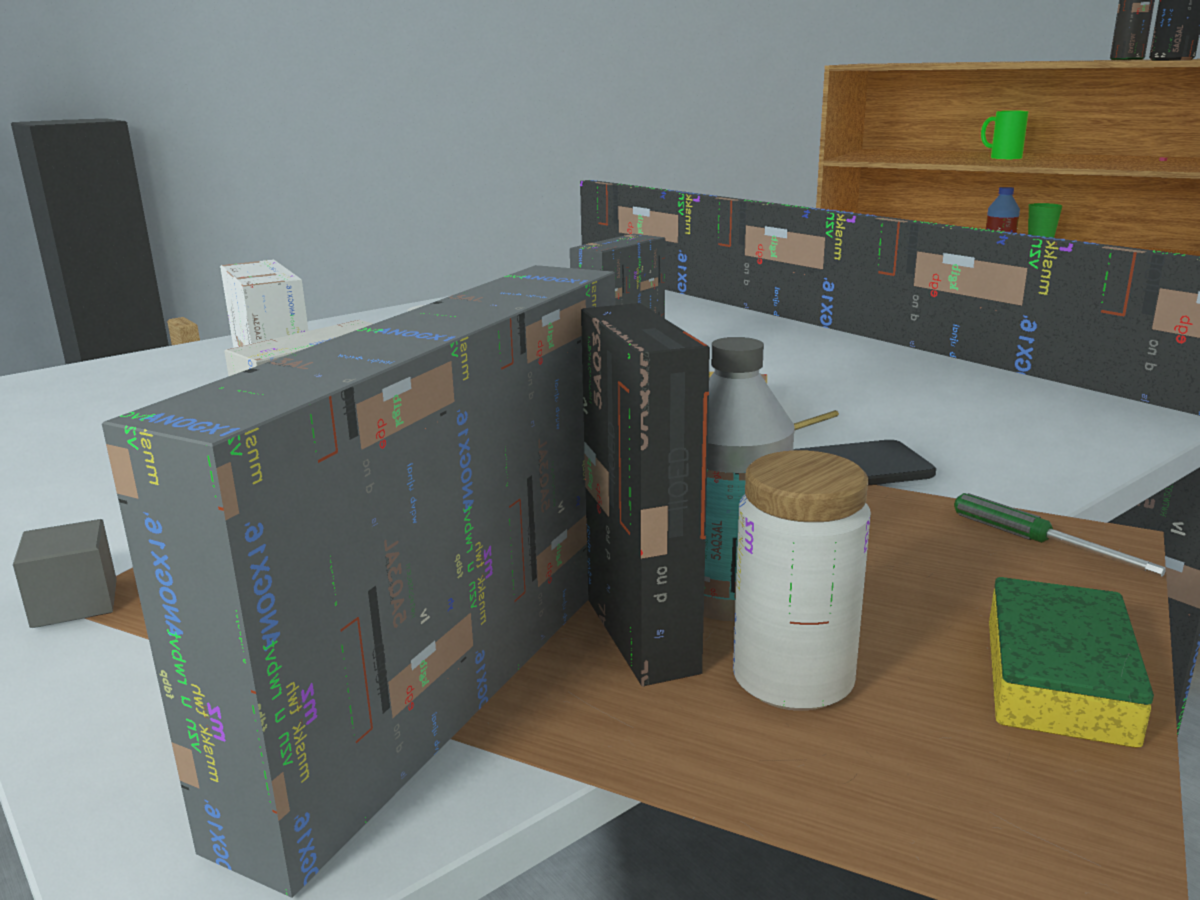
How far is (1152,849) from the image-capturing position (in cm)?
42.1

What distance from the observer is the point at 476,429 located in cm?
47.5

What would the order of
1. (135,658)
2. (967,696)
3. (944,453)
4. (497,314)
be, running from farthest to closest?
(944,453) → (135,658) → (967,696) → (497,314)

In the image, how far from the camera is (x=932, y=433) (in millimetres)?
889

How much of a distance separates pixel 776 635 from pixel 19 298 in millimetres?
3238

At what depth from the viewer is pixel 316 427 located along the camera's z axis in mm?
374

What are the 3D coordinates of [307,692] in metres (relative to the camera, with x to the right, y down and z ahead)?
(-0.117, 0.097, 0.393)

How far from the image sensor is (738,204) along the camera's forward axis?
4.268 feet

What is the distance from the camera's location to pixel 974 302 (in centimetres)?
106.9

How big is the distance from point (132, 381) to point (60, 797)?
70.8 centimetres

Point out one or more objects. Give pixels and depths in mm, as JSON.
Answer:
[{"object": "box", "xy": [646, 486], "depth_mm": 492}]

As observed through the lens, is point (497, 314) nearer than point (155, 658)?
No

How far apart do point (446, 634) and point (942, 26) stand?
3724 millimetres

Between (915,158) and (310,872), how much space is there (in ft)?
7.035

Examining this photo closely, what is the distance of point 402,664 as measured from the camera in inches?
17.69

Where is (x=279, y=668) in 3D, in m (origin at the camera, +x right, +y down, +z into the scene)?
(-0.123, 0.084, 0.376)

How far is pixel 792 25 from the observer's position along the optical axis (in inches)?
134.41
